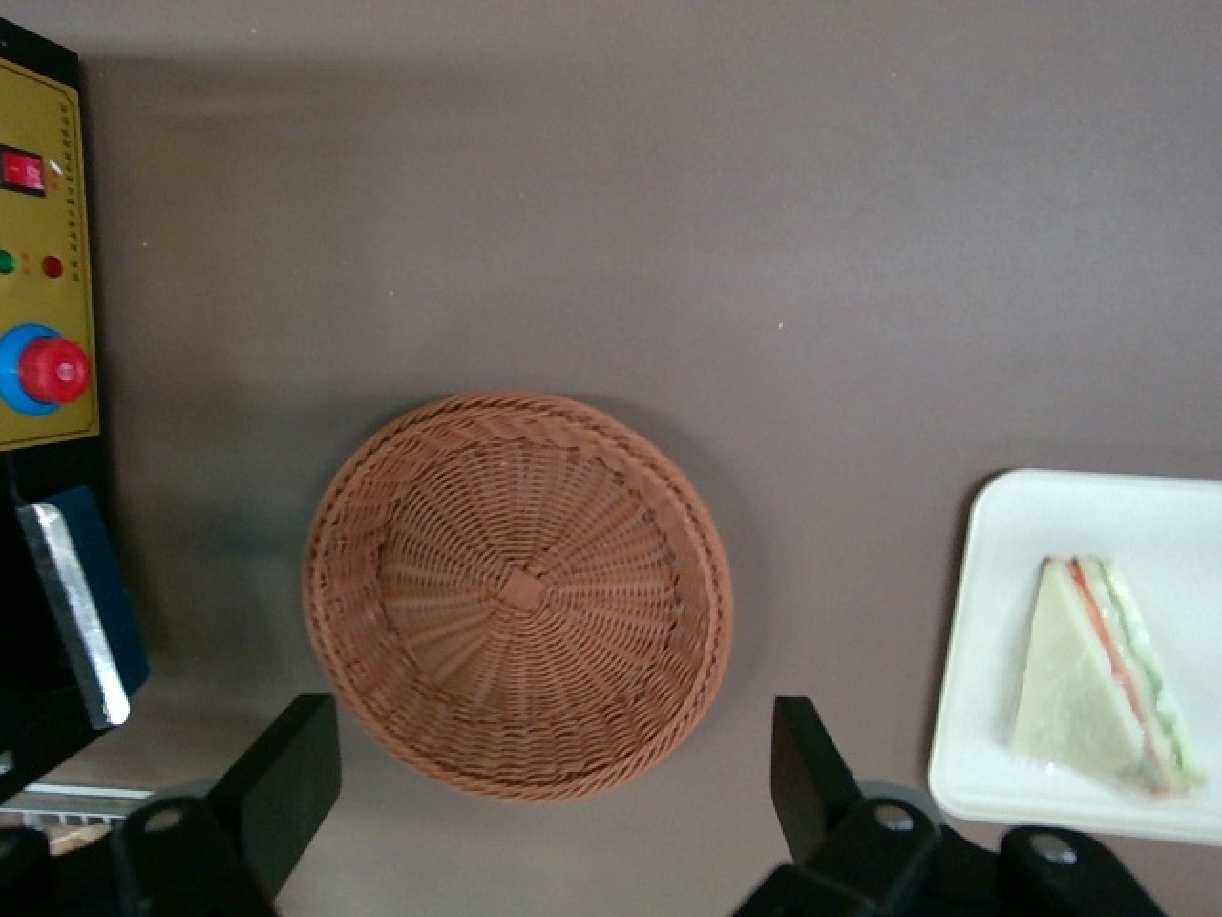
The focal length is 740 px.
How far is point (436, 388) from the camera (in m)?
0.522
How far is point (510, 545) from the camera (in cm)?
52.6
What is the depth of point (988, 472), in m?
0.500
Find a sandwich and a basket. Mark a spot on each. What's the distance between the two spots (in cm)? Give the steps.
Sandwich: at (1096, 707), depth ≈ 52.3 cm
Basket: at (520, 602), depth ≈ 53.5 cm
Difference across the image ≈ 41.8 cm
Depth difference = 53.5 − 52.3 = 1.2 cm
Distance = √(difference across the image² + depth difference²) = √(41.8² + 1.2²) = 41.8 cm
